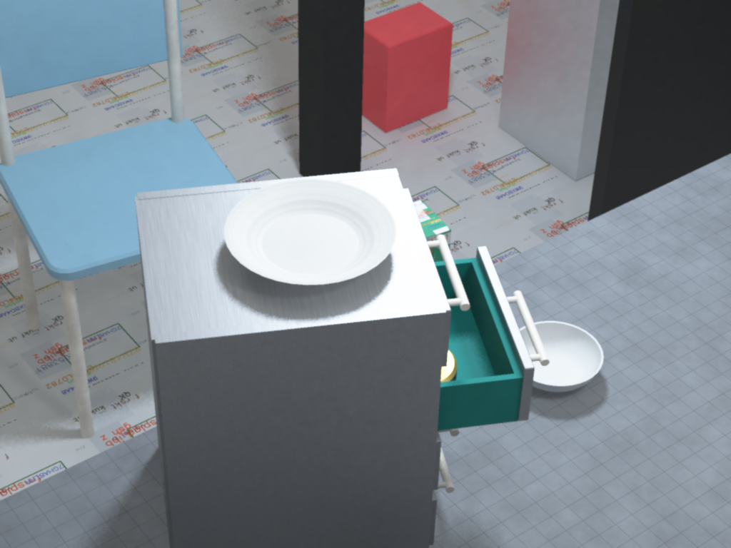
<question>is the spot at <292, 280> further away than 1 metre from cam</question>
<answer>Yes</answer>
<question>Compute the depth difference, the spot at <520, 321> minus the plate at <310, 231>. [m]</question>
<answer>0.5 metres</answer>
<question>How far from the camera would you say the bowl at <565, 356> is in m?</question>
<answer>2.2 metres</answer>
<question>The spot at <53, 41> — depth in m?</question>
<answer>3.0 metres</answer>
